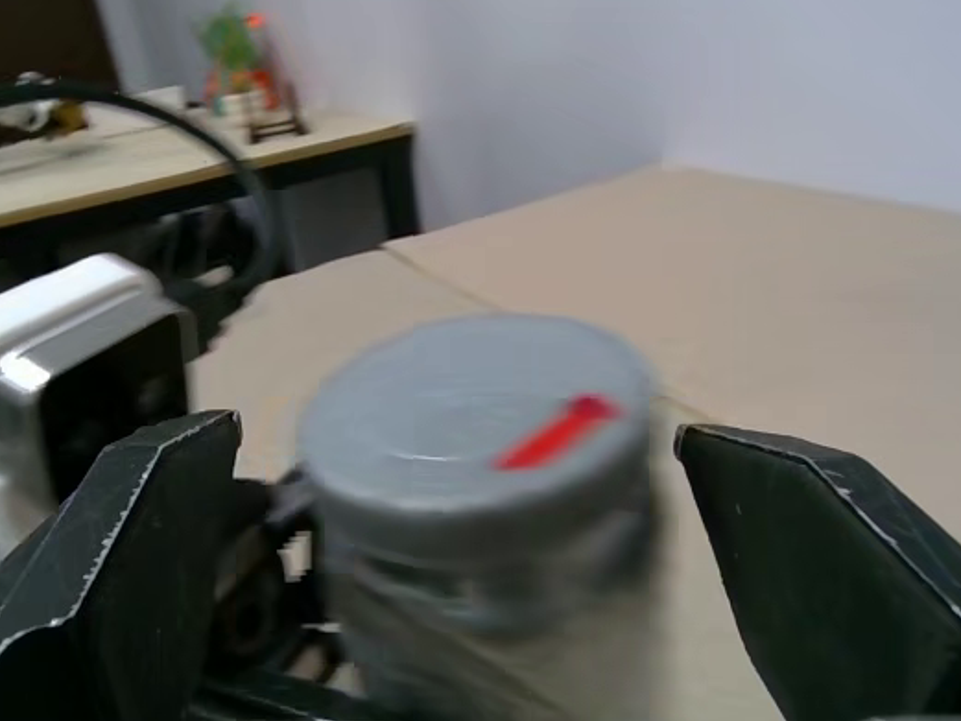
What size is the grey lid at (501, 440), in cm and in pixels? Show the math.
Real size ≈ 4.6 cm
Endpoints: (299, 440), (646, 440)
Apparent size = 646 − 299 = 347 px
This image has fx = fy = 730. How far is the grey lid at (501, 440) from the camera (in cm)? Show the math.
Depth = focal length × real size ÷ apparent size = 730 × 4.6 ÷ 347 = 9.7 cm
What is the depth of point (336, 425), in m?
0.10
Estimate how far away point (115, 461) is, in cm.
7.4
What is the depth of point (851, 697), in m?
0.07
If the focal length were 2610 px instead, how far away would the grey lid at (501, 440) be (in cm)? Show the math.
Depth = focal length × real size ÷ apparent size = 2610 × 4.6 ÷ 347 = 34.6 cm
